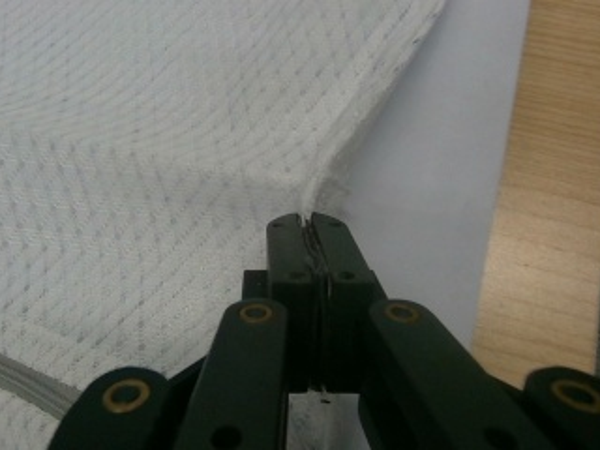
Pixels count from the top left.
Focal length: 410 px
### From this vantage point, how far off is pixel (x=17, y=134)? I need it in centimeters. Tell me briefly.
Estimated at 14.4 cm.

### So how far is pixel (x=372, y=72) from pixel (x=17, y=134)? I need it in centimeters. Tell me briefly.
Around 13.1 cm.

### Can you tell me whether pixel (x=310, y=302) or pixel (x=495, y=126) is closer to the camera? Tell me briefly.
The nearer one is pixel (x=310, y=302).

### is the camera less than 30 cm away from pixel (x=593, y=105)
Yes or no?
Yes.

